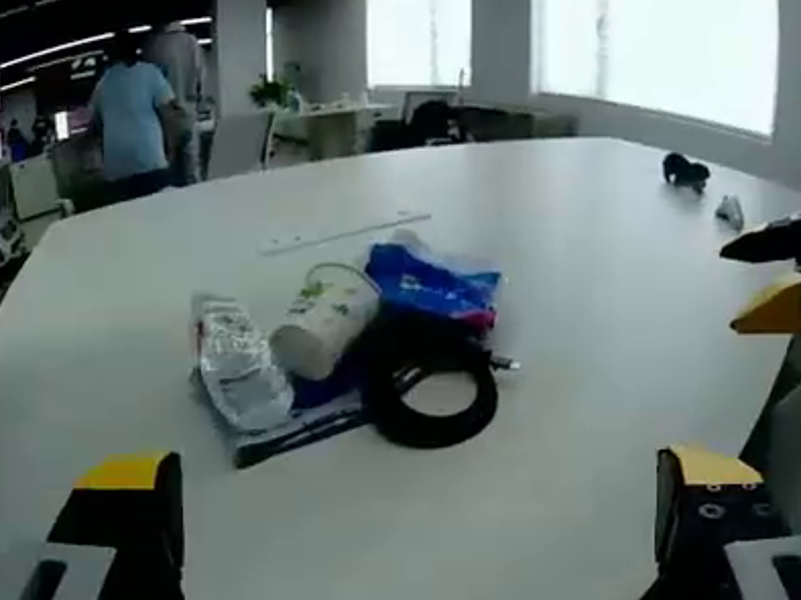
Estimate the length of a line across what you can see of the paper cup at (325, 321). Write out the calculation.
Actual span ~ 5.4 cm
Edges: (293, 302), (354, 338)
Span in pixels = sqrt((354 - 293)**2 + (338 - 302)**2) = 71 px
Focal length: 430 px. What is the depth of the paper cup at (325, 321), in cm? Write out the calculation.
Distance from the camera = focal length * actual span / span in pixels = 430 * 5.4 / 71 = 32.7 cm
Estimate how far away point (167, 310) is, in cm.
44.7
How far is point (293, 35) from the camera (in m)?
5.690
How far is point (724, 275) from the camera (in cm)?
50.2
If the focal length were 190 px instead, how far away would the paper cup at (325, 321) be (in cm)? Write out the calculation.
Distance from the camera = focal length * actual span / span in pixels = 190 * 5.4 / 71 = 14.5 cm
